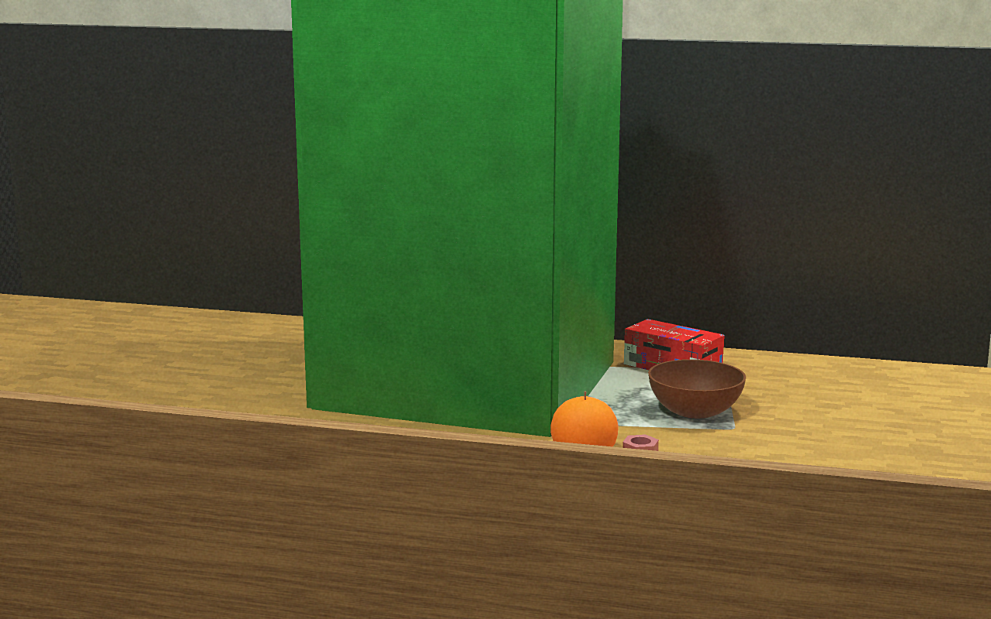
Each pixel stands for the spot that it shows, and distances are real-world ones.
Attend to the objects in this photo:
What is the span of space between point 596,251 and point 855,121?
1.937ft

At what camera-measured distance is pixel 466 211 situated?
5.633ft

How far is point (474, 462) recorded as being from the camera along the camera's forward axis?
54.56 inches

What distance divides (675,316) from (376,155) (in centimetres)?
81.2

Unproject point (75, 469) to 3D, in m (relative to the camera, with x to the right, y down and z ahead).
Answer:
(-0.446, 0.170, 1.502)

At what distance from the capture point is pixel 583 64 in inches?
67.95

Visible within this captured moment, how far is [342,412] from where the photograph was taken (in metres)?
1.84

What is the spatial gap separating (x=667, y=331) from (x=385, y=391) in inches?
17.17

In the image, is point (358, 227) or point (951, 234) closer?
point (358, 227)

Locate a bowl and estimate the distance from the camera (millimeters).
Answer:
(696,380), 1896 millimeters

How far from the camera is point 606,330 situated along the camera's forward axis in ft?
6.51

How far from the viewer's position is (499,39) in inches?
64.82

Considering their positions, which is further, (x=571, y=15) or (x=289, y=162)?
(x=289, y=162)

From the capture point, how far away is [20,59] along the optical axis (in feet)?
8.34

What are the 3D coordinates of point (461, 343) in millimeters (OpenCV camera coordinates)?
(-43, 43, 1767)

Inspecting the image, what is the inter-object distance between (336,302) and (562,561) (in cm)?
55.5

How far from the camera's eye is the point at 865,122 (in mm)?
2217

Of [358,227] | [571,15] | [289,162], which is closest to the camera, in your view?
[571,15]
